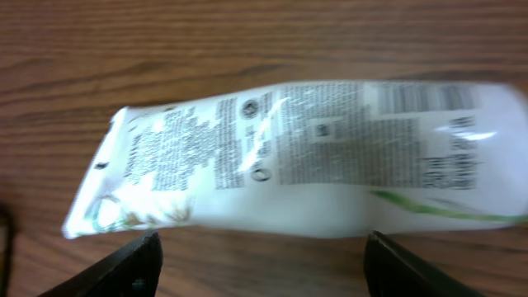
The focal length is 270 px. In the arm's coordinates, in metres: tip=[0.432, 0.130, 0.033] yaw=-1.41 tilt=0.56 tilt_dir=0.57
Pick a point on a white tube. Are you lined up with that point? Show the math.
White tube: at (332, 157)
Going straight down, the gripper lands at: (277, 227)
Offset right in the image ≈ 0.026 m
Offset up in the image ≈ 0.032 m
Image right, in the arm's axes = (cos(yaw), sin(yaw)) = (cos(-1.41), sin(-1.41)) = (0.160, -0.987)
Image up, in the arm's axes = (-sin(yaw), cos(yaw)) = (0.987, 0.160)
Move = offset right * image right + offset up * image up = 0.026 * (0.160, -0.987) + 0.032 * (0.987, 0.160) = (0.036, -0.021) m
Target = tip + move = (0.432, 0.130) + (0.036, -0.021) = (0.468, 0.109) m
Distance to move = sqrt(0.036^2 + (-0.021)^2) = 0.042 m
Lined up (within 0.02 m)? 0.042 >= 0.02, so no
